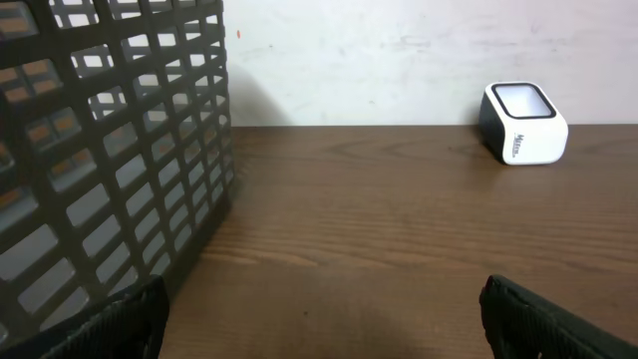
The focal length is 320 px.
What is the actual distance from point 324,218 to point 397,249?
0.094 m

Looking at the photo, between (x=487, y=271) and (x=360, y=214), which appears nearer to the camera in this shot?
(x=487, y=271)

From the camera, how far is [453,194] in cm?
41.5

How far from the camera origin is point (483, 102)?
51.8cm

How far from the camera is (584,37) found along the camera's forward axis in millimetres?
510

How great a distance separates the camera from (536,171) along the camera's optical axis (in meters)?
0.455

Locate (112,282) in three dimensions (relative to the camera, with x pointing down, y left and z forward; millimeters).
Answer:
(67, 136, 208)

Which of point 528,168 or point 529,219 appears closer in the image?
point 529,219

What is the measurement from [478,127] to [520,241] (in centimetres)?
30.9

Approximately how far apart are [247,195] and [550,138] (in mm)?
423

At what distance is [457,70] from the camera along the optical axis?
0.553 m

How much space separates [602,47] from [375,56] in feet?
1.186

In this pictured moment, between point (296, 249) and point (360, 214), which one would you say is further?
point (360, 214)

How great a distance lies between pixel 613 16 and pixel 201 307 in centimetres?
69.5

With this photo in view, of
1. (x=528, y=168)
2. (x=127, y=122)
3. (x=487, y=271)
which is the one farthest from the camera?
(x=528, y=168)

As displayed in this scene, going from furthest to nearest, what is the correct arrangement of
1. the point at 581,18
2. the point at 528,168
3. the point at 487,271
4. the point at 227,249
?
the point at 581,18 → the point at 528,168 → the point at 227,249 → the point at 487,271

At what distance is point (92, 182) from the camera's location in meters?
0.178

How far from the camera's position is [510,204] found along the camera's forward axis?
392mm

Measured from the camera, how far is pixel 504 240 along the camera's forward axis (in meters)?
0.341

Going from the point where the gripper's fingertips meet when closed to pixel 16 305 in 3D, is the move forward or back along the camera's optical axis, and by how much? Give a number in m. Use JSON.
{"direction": "forward", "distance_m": 0.051}

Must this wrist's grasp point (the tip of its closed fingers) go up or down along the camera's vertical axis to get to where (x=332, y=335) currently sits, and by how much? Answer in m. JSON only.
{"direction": "down", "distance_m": 0.092}

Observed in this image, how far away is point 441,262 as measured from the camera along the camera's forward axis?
32.0 centimetres

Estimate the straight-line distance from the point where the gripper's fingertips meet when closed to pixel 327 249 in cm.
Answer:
25.2

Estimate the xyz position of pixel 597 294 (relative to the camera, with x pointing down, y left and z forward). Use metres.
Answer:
(0.100, -0.241, 0.279)

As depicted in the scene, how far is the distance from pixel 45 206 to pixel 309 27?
0.484 metres

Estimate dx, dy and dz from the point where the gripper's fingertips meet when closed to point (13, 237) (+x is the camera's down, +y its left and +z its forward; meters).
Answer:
(-0.009, 0.133, 0.045)

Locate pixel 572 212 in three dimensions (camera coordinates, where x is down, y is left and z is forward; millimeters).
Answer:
(38, -293, 373)
